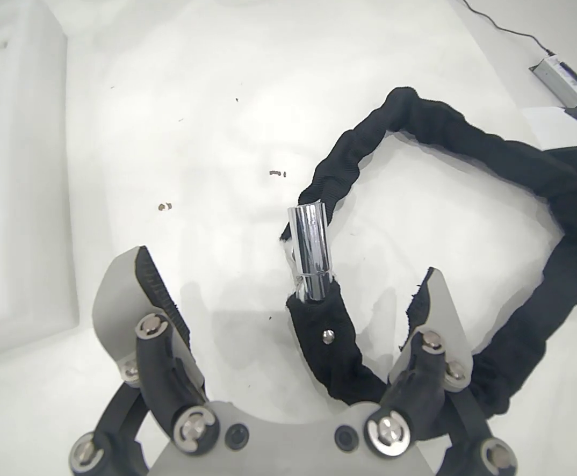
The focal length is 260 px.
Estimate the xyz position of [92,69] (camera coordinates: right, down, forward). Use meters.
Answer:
(-0.179, -0.155, 0.234)

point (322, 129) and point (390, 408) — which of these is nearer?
point (390, 408)

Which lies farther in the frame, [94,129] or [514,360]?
[94,129]

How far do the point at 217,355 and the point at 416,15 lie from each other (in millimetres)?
350

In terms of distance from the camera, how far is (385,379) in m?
0.133

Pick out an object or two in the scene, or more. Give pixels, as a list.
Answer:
- cable [495,23]
- chain [503,151]

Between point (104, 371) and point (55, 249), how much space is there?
3.28 inches

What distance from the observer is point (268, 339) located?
0.143 m

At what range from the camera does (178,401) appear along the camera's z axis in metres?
0.064

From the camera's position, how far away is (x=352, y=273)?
0.516 feet

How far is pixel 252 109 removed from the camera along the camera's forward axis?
209mm

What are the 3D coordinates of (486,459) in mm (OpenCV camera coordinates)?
(51, 56, 56)

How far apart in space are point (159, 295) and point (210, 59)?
226 millimetres

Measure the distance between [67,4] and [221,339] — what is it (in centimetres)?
40.8

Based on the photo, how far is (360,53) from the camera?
0.761 ft

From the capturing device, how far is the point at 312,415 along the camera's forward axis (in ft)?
0.417

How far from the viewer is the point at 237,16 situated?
254 millimetres

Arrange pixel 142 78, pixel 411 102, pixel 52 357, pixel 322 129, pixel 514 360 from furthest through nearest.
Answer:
pixel 142 78 → pixel 322 129 → pixel 411 102 → pixel 52 357 → pixel 514 360
